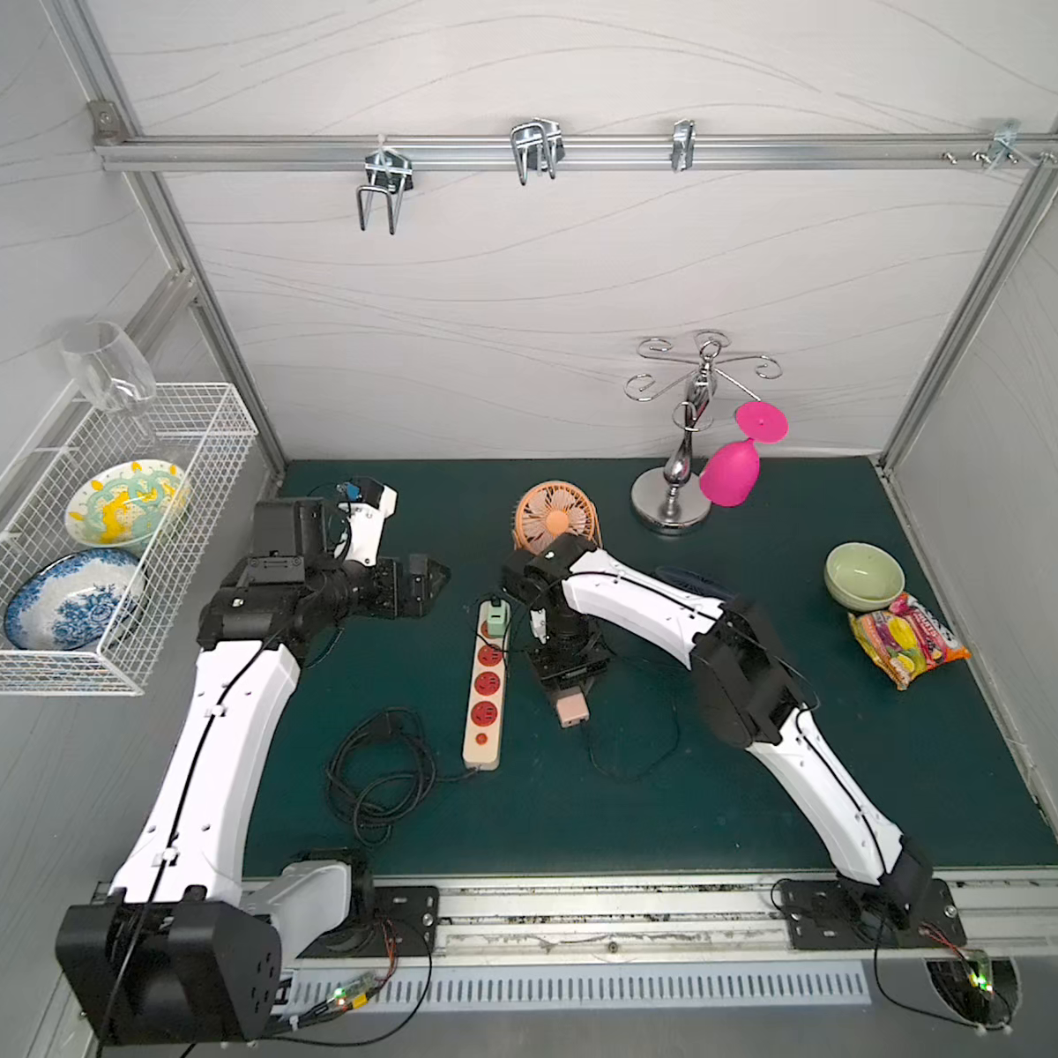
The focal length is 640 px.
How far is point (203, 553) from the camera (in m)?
0.70
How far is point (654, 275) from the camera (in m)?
0.99
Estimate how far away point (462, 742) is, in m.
0.86
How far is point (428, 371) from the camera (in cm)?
110.0
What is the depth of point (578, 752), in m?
0.88
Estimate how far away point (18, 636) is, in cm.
58.7
